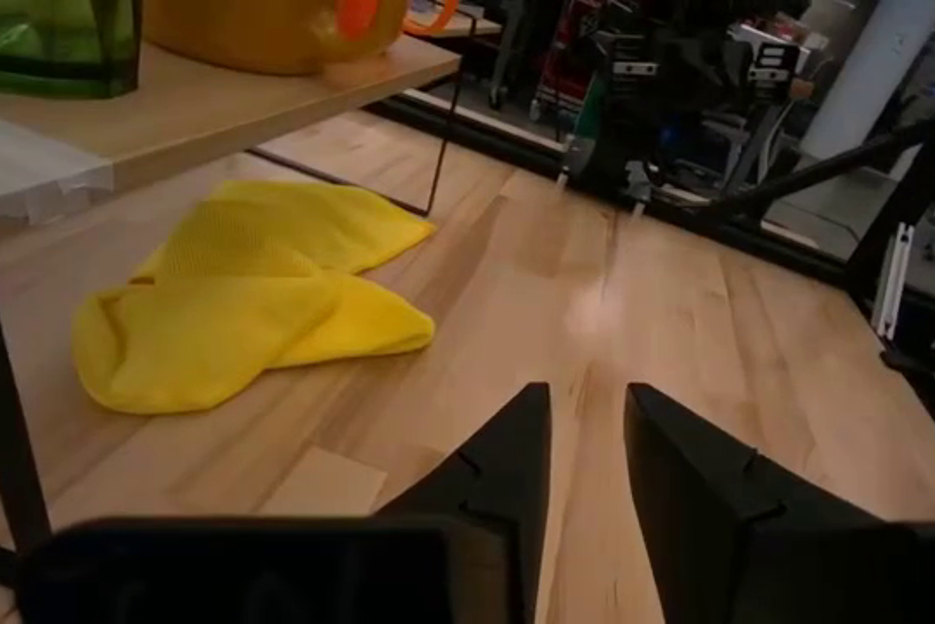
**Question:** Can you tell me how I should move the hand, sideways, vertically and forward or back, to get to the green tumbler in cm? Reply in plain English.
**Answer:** Along the gripper's own axes, the green tumbler is offset from the fingertips by 17 cm to the left, 8 cm up and 11 cm forward.

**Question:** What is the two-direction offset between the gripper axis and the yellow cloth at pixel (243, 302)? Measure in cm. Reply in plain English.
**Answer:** The in-plane displacement from the gripper axis to the yellow cloth at pixel (243, 302) amounts to 17 cm to the left and 4 cm down.

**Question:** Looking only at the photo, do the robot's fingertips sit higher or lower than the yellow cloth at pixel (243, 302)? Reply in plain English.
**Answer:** In the photo, the robot's fingertips appear lower than the yellow cloth at pixel (243, 302).

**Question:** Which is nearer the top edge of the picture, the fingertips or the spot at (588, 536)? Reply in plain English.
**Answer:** The fingertips are nearer the top of the picture than the spot at (588, 536).

